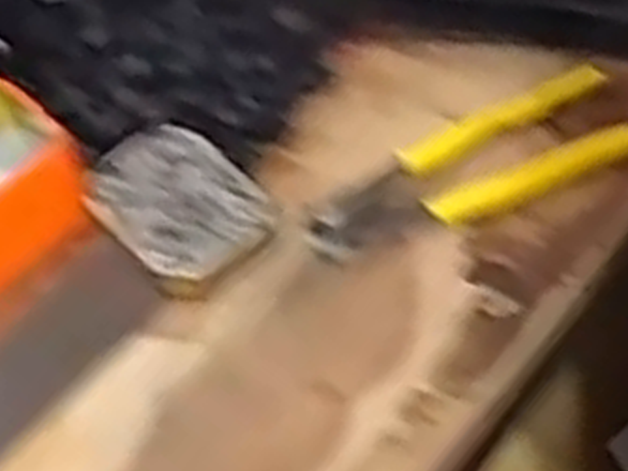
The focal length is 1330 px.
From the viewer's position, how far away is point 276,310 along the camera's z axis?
0.61 meters

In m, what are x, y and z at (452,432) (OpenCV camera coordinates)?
(0.057, 0.081, 0.550)

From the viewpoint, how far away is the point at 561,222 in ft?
1.97

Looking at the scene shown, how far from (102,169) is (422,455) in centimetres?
21.6

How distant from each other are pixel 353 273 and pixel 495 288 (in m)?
0.07

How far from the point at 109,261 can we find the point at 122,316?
0.03m

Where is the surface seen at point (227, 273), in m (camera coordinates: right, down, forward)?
(-0.038, 0.017, 0.611)

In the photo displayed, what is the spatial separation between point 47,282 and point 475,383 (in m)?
0.22

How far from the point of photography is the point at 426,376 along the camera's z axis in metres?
0.57

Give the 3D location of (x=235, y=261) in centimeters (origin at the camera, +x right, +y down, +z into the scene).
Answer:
(-3.5, 1.2, 61.1)

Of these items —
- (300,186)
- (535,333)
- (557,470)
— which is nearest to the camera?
(535,333)

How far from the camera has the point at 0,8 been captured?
2.326 ft

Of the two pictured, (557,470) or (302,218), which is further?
(557,470)

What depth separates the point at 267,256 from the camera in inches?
24.14

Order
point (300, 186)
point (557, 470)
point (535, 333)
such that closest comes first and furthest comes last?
1. point (535, 333)
2. point (300, 186)
3. point (557, 470)

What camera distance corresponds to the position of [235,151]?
65.4cm

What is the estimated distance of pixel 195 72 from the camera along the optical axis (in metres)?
0.67

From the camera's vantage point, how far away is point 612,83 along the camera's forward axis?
63.8cm

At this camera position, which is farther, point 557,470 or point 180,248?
point 557,470

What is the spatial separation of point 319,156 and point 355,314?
0.329 ft

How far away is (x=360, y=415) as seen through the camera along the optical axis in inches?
22.20

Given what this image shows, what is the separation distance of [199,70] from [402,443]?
0.738 feet

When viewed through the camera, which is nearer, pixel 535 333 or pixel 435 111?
pixel 535 333
